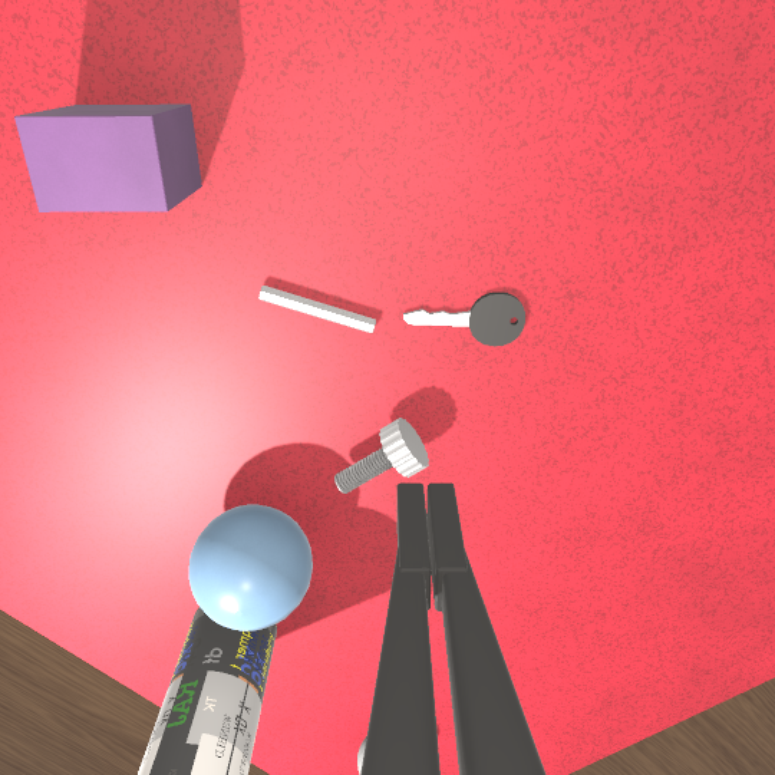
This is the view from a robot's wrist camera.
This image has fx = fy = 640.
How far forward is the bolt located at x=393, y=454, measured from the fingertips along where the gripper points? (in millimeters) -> about 129 mm
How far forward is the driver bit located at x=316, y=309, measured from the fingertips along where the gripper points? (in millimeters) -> about 149 mm
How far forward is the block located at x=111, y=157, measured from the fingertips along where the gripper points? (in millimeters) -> about 107 mm
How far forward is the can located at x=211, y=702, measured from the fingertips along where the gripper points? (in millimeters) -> about 85 mm
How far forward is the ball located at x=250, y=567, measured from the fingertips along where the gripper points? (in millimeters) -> about 103 mm
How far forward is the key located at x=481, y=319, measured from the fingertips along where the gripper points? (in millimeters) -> about 151 mm
